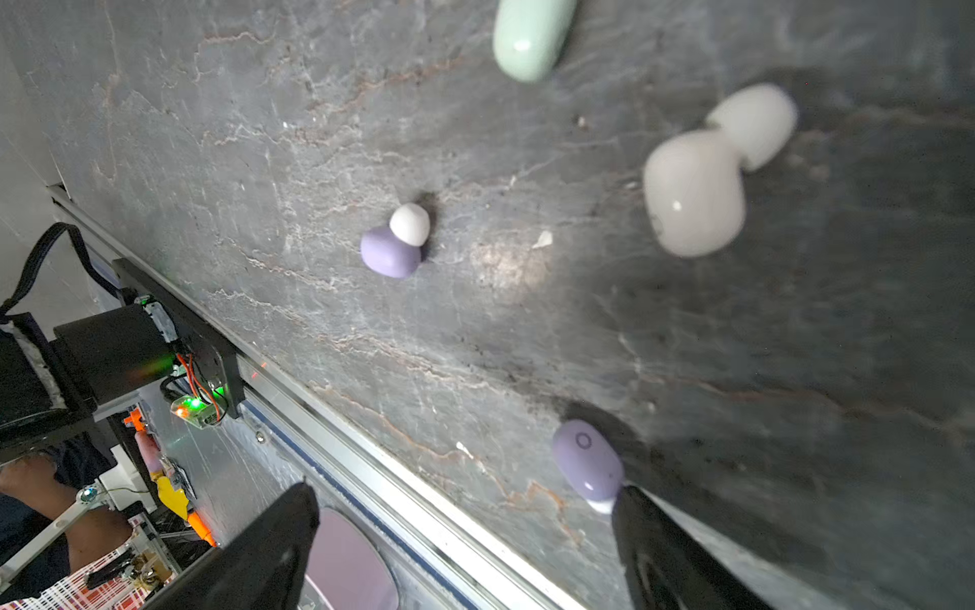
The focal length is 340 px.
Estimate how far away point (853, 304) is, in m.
0.064
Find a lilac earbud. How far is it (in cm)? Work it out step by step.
Position in the image: (587, 460)
Endpoints: (569, 483), (611, 447)
Size in the image = √((611 - 569)² + (483 - 447)²) = 55 px
Physical size ≈ 1.5 cm
Depth = focal length × physical size / size in the image = 340 × 1.5 / 55 = 9.3 cm
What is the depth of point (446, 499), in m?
0.164
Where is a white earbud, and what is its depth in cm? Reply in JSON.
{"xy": [692, 170], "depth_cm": 6.1}
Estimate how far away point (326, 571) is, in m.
0.202
